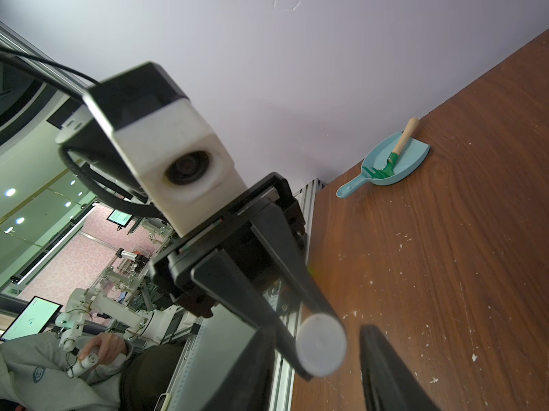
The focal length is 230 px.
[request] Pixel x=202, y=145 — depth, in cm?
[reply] It's 10.0 cm away.
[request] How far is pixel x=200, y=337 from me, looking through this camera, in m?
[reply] It's roughly 0.754 m from the lens.
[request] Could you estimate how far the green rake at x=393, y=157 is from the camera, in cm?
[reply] Approximately 46.7 cm.
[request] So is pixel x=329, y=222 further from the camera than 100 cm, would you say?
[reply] No
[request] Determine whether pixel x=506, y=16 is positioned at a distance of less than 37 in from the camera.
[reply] Yes
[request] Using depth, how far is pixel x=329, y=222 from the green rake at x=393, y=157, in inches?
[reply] About 8.0 in, straight-line.
